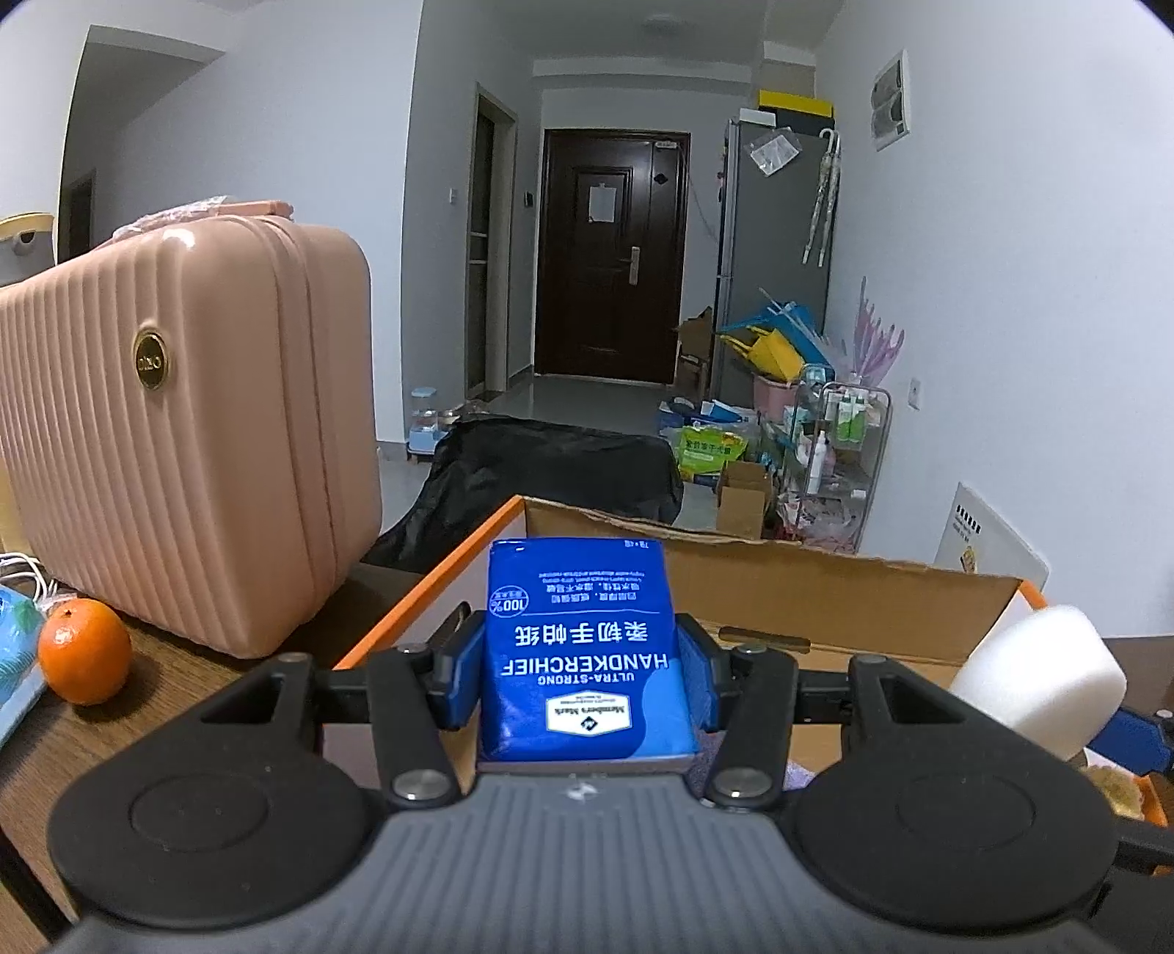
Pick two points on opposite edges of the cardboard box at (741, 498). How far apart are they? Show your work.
Physical size ≈ 18.9 cm
Opposite edges: (717, 494), (769, 504)
Size in the image = √((769 - 717)² + (504 - 494)²) = 53 px
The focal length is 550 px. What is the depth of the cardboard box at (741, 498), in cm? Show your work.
Distance = focal length · physical size / size in the image = 550 · 18.9 / 53 = 196.1 cm
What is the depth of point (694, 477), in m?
2.421
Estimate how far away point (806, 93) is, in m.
2.508
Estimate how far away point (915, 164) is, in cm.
129.8
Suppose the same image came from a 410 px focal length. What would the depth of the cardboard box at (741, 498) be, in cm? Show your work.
Distance = focal length · physical size / size in the image = 410 · 18.9 / 53 = 146.2 cm
